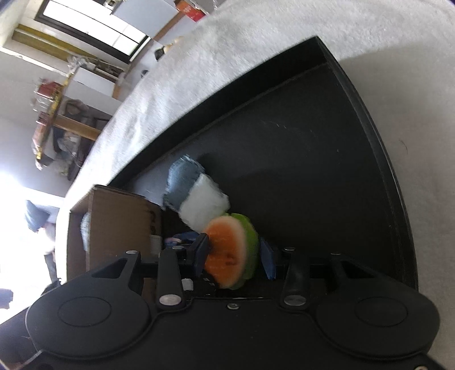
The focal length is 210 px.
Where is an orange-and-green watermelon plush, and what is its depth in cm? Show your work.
Location: (230, 250)
Edge pixels: (231, 289), (233, 213)
Size in the image = √((233 − 231)² + (289 − 213)²) = 76 px
Actual size ≈ 5.3 cm
Distance = focal length × actual size / size in the image = 210 × 5.3 / 76 = 14.6 cm
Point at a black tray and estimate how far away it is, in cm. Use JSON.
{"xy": [327, 142], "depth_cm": 13.4}
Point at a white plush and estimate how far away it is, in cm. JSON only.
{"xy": [203, 206], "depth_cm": 16.4}
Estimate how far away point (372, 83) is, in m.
0.121
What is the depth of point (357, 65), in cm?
13.2
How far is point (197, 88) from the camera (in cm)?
27.7
